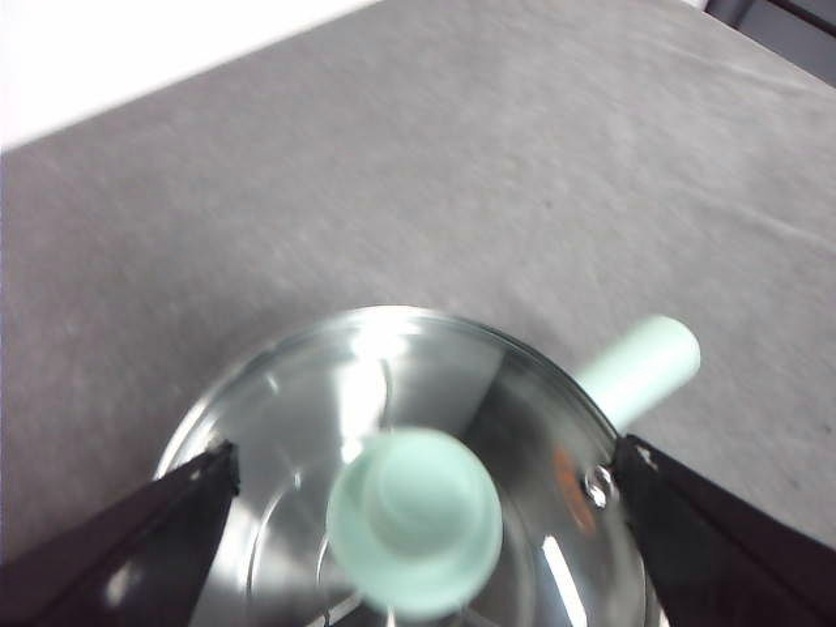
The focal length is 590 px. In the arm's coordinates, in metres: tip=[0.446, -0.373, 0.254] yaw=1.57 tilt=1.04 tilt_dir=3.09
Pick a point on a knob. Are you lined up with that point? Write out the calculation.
Knob: at (414, 524)
Spot straight below the gripper: (423, 510)
Gap right in the picture ≈ -0.002 m
Gap up in the picture ≈ -0.003 m
Picture right, in the arm's axes = (cos(yaw), sin(yaw)) = (cos(1.57), sin(1.57)) = (0.001, 1.000)
Picture up, in the arm's axes = (-sin(yaw), cos(yaw)) = (-1.000, 0.001)
Move = gap right * picture right + gap up * picture up = -0.002 * (0.001, 1.000) + (-0.003) * (-1.000, 0.001) = (0.003, -0.002) m
New position = tip + move = (0.446, -0.373) + (0.003, -0.002) = (0.449, -0.375) m
Distance to move = sqrt(0.003^2 + (-0.002)^2) = 0.004 m
Lined up (within 0.02 m)? 0.004 < 0.02, so yes
